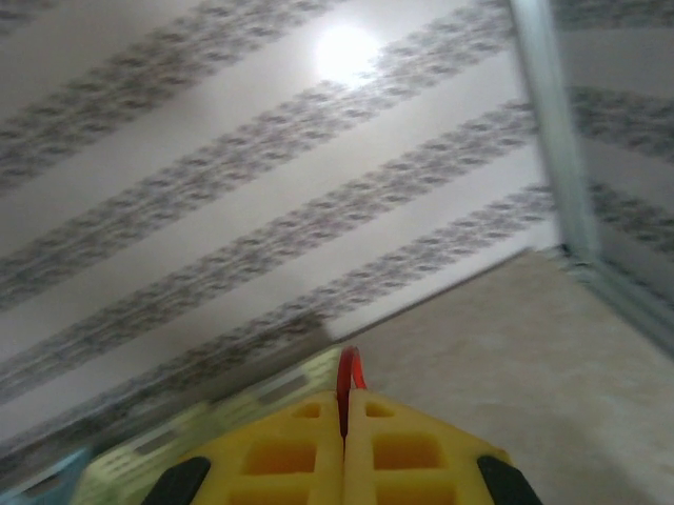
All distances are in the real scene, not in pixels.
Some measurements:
the spot at (541, 435)–the spot at (531, 127) distance = 39.6 cm
depth reading for the spot at (279, 289) = 64.9 cm
the spot at (531, 127) depth estimate = 57.1 cm
the spot at (383, 260) distance from lens = 64.7 cm
estimated depth of the spot at (361, 201) = 59.7 cm
depth of the spot at (46, 472) = 63.3 cm
distance camera to the spot at (541, 435) = 43.0 cm
